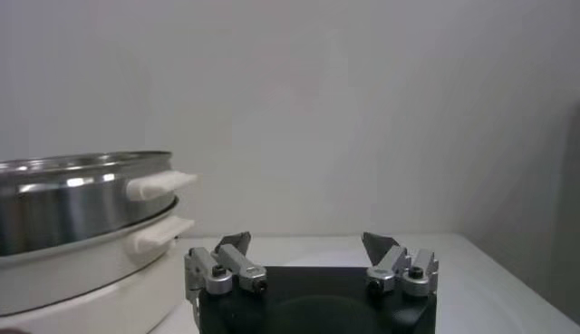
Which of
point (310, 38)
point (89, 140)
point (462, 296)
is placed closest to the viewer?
point (462, 296)

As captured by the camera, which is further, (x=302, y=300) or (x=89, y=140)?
(x=89, y=140)

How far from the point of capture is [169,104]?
672 millimetres

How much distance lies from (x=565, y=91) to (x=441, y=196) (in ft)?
1.029

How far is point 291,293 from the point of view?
0.142 meters

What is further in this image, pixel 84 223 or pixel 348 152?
pixel 348 152

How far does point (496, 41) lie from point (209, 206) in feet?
2.297

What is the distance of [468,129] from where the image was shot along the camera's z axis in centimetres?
61.7

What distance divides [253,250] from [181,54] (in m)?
0.453

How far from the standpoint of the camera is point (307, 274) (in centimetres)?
16.1

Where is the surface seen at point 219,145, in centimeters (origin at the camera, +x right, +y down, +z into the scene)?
(-16.7, -5.1, 67.3)

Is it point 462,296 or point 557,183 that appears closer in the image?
point 462,296

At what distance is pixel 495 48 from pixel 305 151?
1.418 feet

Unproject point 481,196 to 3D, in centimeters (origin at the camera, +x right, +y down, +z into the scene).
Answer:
(40.7, 6.1, 63.7)

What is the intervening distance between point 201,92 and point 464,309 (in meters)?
0.621

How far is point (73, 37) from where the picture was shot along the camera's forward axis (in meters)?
0.672

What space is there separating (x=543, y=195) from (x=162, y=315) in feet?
2.477

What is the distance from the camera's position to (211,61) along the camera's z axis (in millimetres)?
648

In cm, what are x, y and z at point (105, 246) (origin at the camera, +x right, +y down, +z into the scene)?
(-19.7, 8.2, 30.8)

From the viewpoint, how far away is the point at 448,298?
0.416 meters

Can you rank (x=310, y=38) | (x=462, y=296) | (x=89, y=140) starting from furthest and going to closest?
(x=89, y=140), (x=310, y=38), (x=462, y=296)

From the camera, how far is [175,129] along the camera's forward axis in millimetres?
678

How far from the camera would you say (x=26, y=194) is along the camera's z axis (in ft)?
0.868
